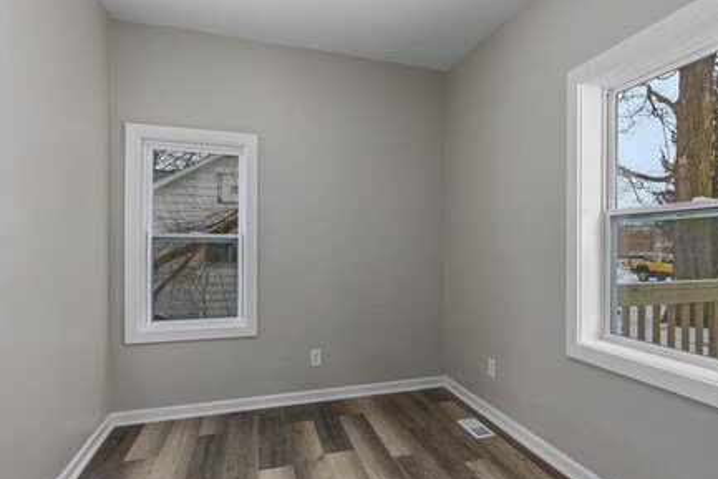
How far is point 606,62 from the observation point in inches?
80.4

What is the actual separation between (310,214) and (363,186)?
489 mm

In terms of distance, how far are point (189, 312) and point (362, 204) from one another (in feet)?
4.99

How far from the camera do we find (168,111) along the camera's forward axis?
10.9ft

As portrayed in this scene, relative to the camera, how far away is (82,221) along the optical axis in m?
2.72

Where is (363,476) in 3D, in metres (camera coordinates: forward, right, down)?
(2.38, 0.04, 1.25)

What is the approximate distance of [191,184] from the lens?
11.4 feet

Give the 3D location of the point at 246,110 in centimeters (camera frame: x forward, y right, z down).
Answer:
(347, -81, -95)

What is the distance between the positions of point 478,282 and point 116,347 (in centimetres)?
253

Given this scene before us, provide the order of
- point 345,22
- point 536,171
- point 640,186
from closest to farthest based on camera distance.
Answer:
point 640,186, point 536,171, point 345,22

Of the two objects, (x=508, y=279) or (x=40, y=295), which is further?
(x=508, y=279)

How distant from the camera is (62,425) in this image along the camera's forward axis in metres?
2.43

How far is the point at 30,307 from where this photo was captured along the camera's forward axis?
6.96 ft

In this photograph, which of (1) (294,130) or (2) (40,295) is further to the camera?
(1) (294,130)

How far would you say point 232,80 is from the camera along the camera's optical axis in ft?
11.3

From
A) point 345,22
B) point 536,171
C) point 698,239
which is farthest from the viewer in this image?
point 345,22

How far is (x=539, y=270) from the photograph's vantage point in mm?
2547

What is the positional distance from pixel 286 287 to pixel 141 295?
96 cm

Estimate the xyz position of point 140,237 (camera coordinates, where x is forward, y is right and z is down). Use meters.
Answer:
(3.30, -1.47, -0.01)

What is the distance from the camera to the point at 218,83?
341 centimetres

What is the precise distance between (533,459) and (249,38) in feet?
11.2

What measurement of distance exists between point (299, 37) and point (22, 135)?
196 centimetres

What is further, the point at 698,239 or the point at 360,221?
the point at 360,221
